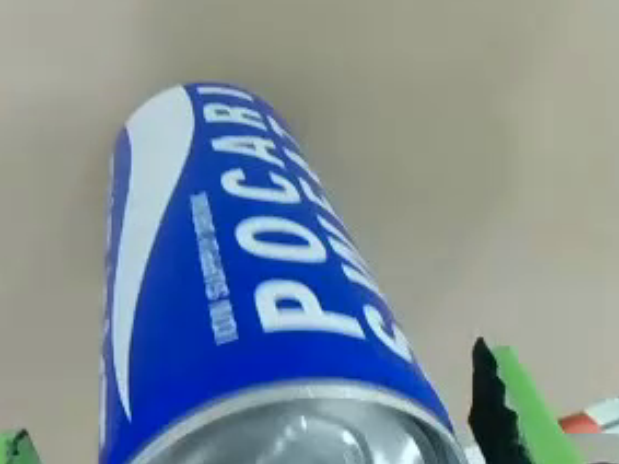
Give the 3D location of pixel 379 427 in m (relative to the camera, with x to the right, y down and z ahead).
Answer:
(0.010, 0.026, 0.103)

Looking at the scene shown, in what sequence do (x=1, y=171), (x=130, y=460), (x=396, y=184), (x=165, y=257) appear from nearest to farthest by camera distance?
1. (x=130, y=460)
2. (x=165, y=257)
3. (x=1, y=171)
4. (x=396, y=184)

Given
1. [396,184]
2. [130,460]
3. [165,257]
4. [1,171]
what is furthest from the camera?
[396,184]

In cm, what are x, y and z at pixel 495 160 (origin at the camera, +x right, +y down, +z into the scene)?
(5.7, -2.1, 23.7)

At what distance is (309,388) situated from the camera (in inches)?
3.72

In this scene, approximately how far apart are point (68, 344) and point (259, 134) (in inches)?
4.17

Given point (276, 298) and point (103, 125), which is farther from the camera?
point (103, 125)

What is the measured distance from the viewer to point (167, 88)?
20.6cm

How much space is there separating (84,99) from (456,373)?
0.16m

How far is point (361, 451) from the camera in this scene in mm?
104

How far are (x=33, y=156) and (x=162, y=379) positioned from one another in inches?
4.92

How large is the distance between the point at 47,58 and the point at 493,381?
0.448 ft

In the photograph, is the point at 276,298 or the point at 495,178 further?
the point at 495,178

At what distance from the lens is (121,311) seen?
0.410 feet

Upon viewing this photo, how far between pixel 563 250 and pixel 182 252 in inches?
6.64

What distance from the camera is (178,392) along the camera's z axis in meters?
0.10

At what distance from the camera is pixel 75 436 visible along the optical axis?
0.25 metres

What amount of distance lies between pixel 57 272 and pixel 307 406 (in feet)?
0.47

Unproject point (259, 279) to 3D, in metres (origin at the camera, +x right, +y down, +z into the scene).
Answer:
(-0.007, 0.007, 0.115)

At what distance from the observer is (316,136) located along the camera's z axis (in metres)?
0.22

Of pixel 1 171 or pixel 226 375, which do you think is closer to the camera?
pixel 226 375

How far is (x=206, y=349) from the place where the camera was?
10.3cm

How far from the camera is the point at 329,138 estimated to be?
223mm
